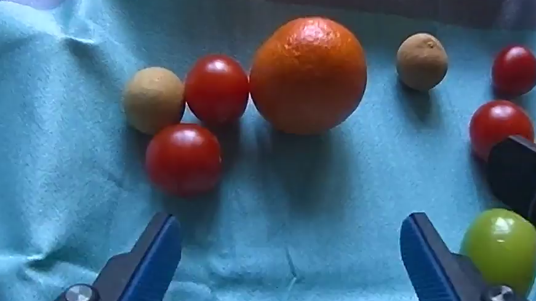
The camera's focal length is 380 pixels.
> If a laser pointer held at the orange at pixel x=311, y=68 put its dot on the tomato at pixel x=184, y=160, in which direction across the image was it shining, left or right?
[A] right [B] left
[B] left
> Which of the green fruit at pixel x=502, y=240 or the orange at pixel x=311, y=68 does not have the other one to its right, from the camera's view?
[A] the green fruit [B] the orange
[A] the green fruit
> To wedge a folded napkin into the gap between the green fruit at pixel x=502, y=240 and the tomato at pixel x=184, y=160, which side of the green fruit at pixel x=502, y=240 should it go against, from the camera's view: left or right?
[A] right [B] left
[B] left
